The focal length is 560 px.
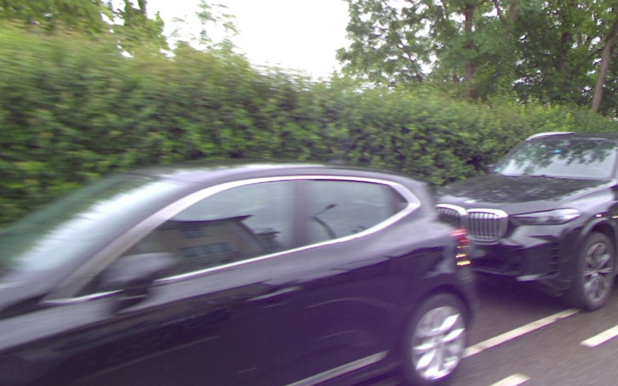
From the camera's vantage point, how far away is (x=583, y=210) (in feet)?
16.9

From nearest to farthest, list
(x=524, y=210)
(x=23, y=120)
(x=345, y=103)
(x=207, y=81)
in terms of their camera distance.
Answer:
(x=524, y=210) → (x=23, y=120) → (x=207, y=81) → (x=345, y=103)

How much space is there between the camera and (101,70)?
6.41 m

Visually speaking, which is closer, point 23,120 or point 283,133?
point 23,120

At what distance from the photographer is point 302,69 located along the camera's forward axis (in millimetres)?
9038

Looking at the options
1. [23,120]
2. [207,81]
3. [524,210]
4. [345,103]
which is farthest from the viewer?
[345,103]

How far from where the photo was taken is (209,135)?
7.06 m

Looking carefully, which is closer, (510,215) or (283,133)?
(510,215)

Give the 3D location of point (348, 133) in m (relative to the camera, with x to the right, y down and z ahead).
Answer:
(0.61, -0.87, 8.47)

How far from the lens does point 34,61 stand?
6280mm

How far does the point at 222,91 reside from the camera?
7.14 metres

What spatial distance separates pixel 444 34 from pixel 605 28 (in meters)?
6.39

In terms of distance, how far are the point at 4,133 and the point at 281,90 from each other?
3.45m

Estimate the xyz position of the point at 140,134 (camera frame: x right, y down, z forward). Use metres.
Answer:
(-1.92, -0.65, 6.52)

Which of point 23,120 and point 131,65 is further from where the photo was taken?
point 131,65

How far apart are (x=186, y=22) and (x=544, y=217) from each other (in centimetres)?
655

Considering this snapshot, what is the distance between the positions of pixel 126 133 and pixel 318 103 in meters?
2.64

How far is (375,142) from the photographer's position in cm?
874

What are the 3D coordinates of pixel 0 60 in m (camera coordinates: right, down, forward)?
(-3.07, -1.28, 5.73)

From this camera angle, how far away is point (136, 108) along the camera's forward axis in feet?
21.3

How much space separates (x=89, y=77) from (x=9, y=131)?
100 centimetres

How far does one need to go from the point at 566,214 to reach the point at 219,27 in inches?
245

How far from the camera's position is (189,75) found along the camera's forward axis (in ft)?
22.6
